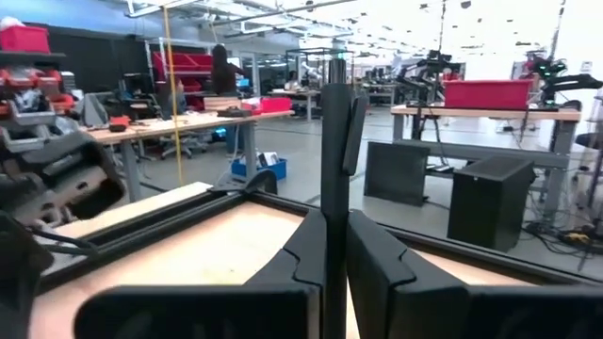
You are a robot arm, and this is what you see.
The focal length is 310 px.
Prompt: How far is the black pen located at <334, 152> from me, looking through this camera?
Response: About 3.9 inches.

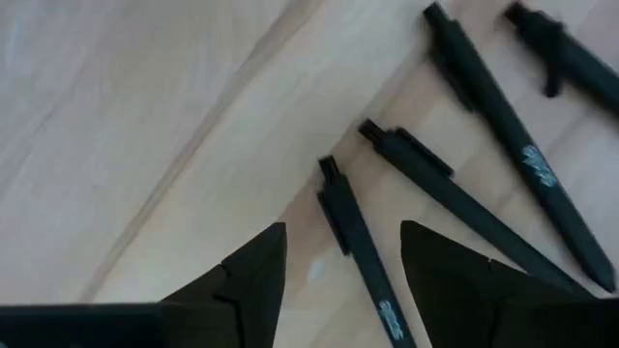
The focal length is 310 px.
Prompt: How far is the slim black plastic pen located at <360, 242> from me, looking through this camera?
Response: About 5.0 inches.

